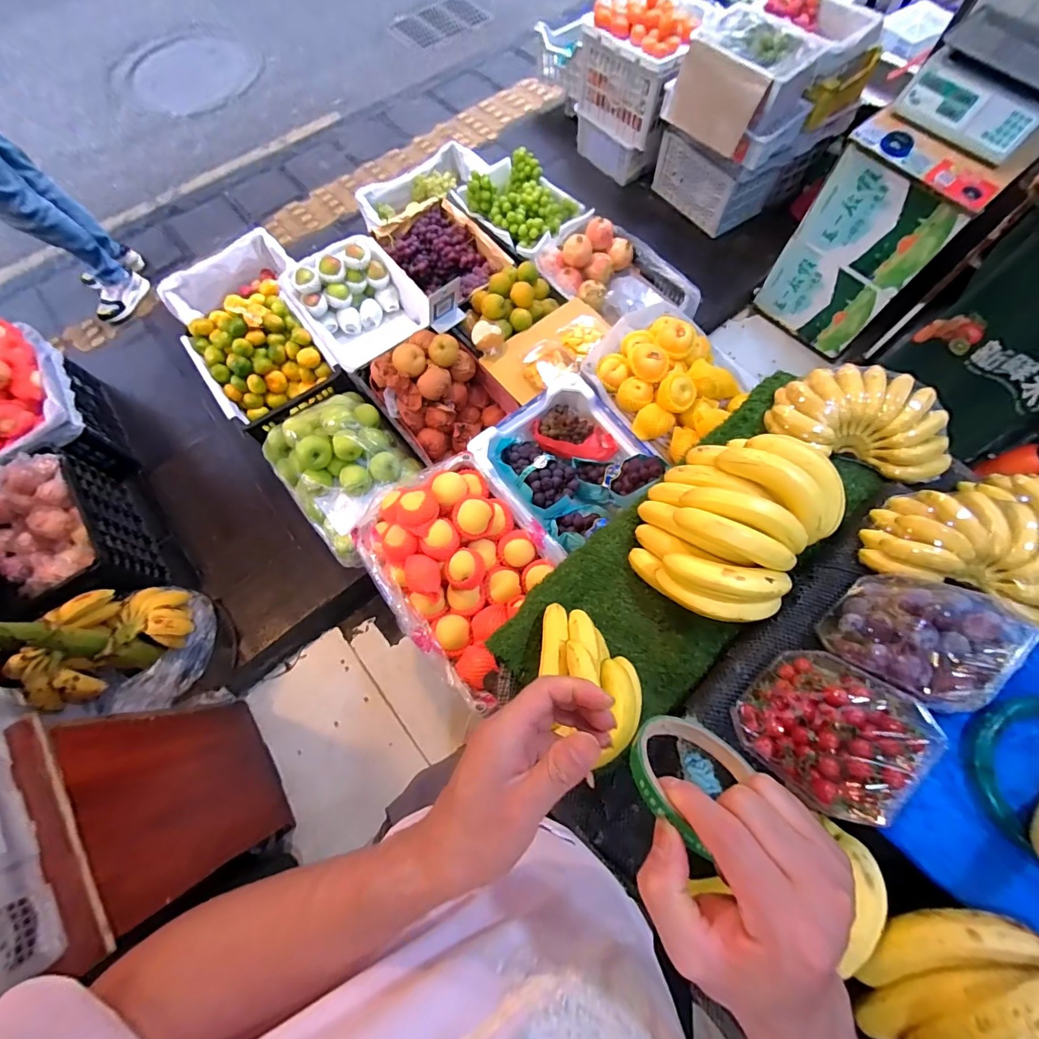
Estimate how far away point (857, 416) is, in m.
0.63
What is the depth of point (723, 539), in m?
0.54
